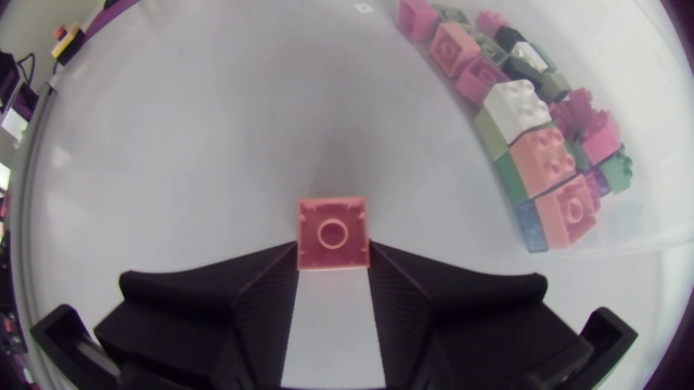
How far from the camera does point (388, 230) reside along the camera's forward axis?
0.128m

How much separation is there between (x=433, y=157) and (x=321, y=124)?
0.072 metres

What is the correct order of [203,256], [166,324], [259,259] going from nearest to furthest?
[166,324] → [259,259] → [203,256]

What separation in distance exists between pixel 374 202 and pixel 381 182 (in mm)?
12

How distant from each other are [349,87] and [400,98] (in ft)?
0.118

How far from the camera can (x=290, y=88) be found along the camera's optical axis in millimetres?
161

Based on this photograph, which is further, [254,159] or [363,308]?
[254,159]

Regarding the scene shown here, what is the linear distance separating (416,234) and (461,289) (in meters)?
0.086

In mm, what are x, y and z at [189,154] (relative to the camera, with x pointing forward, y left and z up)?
(143, 99, 19)

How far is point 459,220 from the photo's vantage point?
5.12 inches

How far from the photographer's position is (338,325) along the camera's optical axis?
11.0 cm

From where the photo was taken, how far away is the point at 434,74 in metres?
0.169

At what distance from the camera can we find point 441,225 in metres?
0.129

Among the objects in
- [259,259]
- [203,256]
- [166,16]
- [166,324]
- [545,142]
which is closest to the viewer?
[166,324]

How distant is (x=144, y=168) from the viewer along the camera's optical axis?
0.457 ft

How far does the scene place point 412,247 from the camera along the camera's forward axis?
12.5 centimetres

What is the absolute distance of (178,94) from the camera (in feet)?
0.532

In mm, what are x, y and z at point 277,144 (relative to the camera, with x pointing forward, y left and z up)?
(145, 36, 23)

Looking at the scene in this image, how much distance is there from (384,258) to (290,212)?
6.9cm

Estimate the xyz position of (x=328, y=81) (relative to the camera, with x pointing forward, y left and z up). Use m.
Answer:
(0.163, 0.006, 0.071)

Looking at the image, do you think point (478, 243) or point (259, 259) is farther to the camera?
point (478, 243)

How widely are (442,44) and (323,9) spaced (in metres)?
0.124
